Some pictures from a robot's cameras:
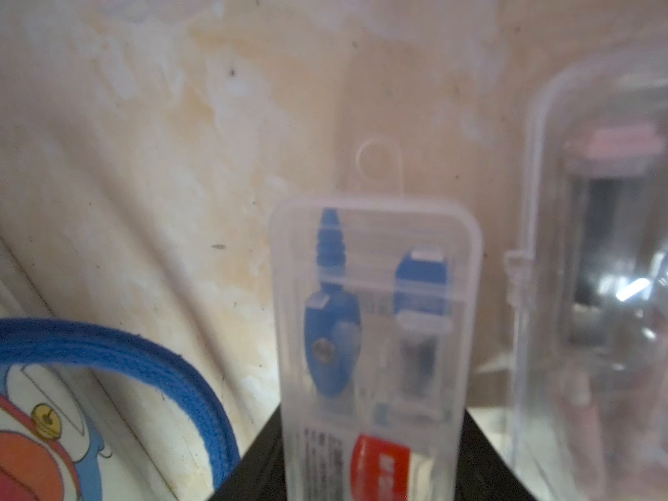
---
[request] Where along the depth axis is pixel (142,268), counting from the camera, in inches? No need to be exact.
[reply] It's 5 in away.
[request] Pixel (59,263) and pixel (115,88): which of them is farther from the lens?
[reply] My answer is pixel (59,263).
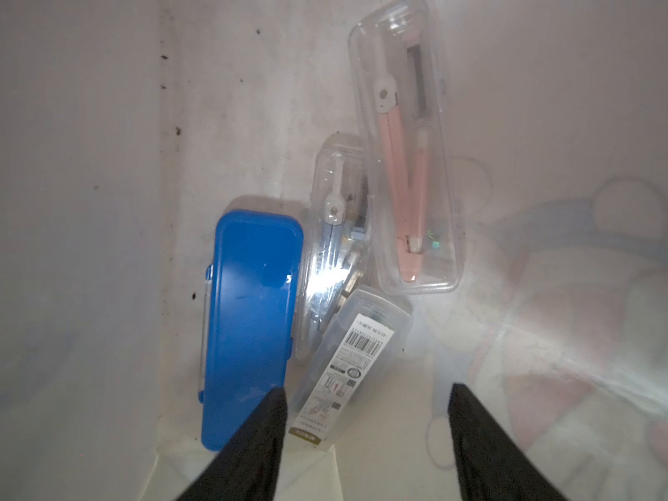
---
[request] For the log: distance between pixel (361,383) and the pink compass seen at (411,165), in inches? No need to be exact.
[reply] About 5 in, straight-line.
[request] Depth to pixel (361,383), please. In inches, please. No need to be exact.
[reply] Roughly 7 in.
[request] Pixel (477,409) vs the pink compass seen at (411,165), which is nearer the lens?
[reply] Pixel (477,409) is closest.
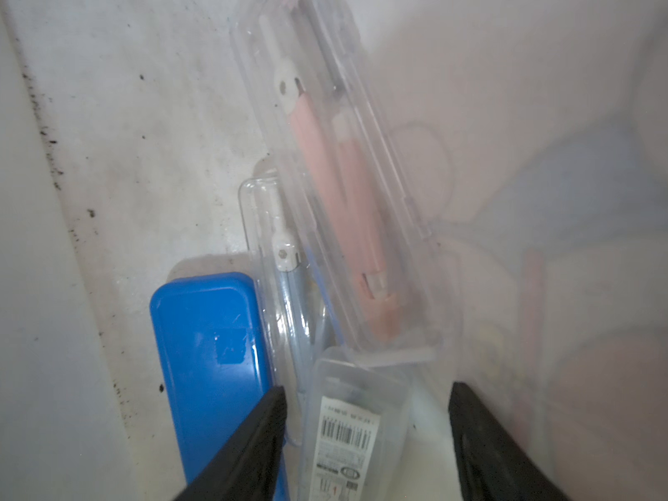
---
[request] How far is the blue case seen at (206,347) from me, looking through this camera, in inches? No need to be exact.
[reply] 6 in.
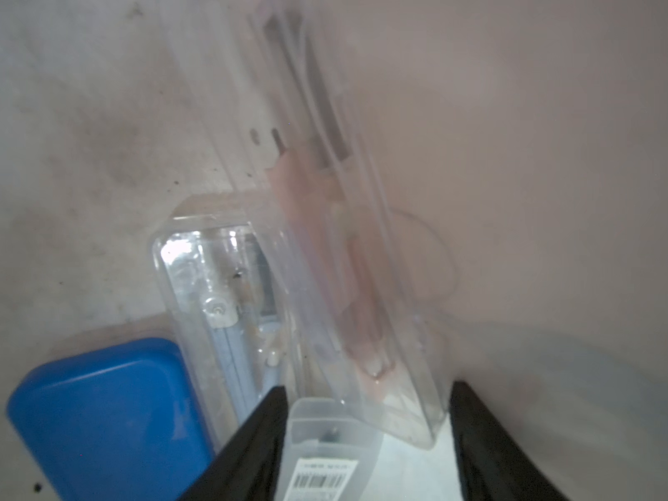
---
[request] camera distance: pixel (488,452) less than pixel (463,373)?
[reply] yes
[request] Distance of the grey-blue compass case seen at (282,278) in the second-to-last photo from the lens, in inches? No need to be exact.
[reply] The camera is 5 in from the grey-blue compass case seen at (282,278) in the second-to-last photo.
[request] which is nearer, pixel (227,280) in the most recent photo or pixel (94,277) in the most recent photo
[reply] Pixel (227,280) in the most recent photo.
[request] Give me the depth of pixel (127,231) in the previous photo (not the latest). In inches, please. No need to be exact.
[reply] The camera is 6 in from pixel (127,231) in the previous photo (not the latest).
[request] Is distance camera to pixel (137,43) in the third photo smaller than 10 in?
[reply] yes
